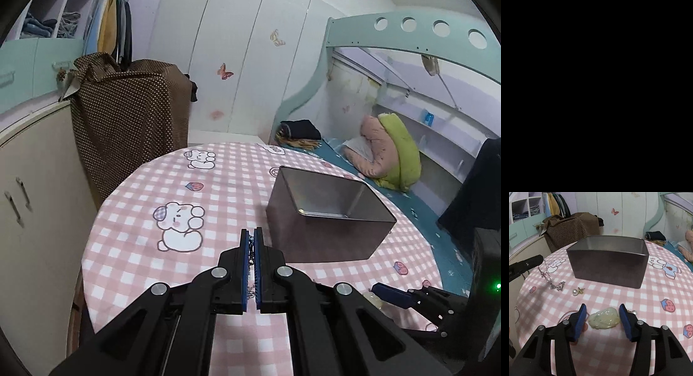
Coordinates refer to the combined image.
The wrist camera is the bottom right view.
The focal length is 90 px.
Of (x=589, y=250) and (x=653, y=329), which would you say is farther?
(x=589, y=250)

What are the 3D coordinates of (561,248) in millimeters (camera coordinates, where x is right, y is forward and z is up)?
(-188, 360, 166)

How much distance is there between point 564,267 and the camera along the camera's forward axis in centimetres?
22.9

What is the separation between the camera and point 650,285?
15.4 centimetres

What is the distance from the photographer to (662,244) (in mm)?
1010

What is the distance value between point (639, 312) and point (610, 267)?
0.085m

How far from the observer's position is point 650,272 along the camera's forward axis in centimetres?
18.3

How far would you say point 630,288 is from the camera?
156mm

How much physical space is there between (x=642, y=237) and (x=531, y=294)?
165.4 centimetres

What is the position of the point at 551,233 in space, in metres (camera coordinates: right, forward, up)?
(-0.534, 0.708, 0.539)

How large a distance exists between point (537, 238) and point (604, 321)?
0.979 meters

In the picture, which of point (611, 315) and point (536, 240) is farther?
point (536, 240)

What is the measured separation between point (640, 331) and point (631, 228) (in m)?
1.575

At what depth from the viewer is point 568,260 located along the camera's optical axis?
0.849 feet

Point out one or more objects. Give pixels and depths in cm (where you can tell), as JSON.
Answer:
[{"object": "pale green jade pendant", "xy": [604, 318], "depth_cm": 11.1}, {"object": "gold clasp", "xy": [579, 291], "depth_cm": 15.9}, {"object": "dark metal box", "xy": [609, 262], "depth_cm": 13.4}, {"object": "silver chain necklace", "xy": [559, 286]}, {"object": "round table", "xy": [673, 291], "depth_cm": 13.5}]

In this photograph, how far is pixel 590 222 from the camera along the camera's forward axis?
2.497ft

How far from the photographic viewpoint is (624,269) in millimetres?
133

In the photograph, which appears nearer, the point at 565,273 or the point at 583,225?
the point at 565,273
